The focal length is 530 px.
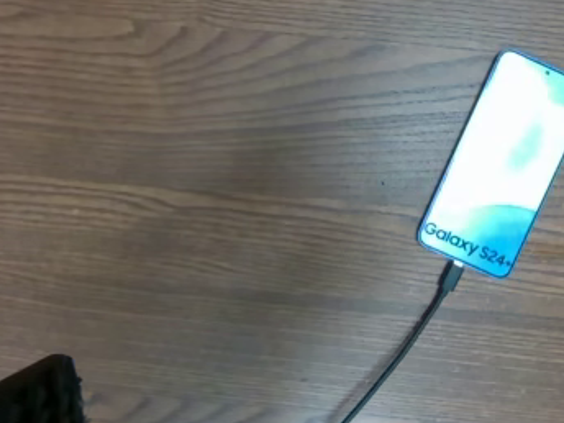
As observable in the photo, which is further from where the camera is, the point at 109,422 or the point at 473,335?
the point at 109,422

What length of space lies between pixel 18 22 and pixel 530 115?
385 millimetres

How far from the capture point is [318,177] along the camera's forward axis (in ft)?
1.309

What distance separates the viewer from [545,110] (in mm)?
369

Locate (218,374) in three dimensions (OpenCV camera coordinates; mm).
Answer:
(-47, 125, 420)

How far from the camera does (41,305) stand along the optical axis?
43.0 cm

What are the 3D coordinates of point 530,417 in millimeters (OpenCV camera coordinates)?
(192, 160, 398)

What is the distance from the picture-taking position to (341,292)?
40.5 cm

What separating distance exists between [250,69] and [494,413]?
322mm

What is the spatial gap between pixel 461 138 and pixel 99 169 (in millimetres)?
271

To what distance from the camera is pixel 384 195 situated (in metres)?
0.395

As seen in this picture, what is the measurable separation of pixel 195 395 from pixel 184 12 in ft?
0.954

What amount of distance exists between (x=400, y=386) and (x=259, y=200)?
0.179m

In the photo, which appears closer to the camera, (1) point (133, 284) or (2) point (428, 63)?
(2) point (428, 63)

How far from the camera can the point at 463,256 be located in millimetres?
385

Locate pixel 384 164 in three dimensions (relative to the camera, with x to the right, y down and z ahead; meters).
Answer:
(0.077, -0.035, 0.393)

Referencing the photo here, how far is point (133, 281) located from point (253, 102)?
0.535ft

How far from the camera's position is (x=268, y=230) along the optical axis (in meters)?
0.406

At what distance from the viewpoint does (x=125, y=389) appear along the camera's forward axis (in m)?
0.428

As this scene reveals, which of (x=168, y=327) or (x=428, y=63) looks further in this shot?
(x=168, y=327)

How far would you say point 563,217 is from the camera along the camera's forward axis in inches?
15.04
